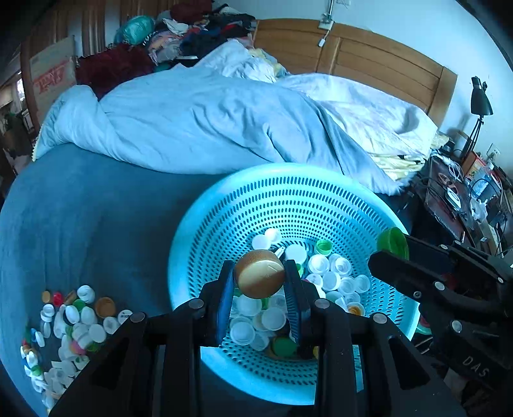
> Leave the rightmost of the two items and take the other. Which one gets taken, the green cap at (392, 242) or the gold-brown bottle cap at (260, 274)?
The gold-brown bottle cap
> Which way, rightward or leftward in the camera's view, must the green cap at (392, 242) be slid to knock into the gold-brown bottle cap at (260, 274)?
Leftward
